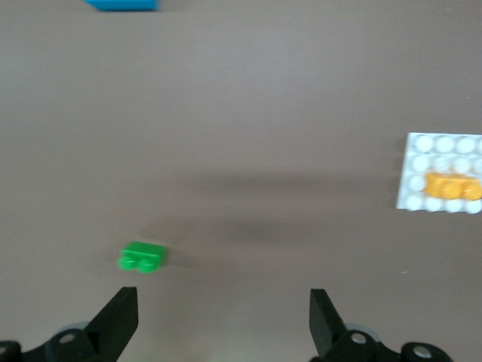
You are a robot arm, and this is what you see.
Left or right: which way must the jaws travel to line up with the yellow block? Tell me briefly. I'm going with right.
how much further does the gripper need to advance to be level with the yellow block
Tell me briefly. The yellow block: 26.8 cm.
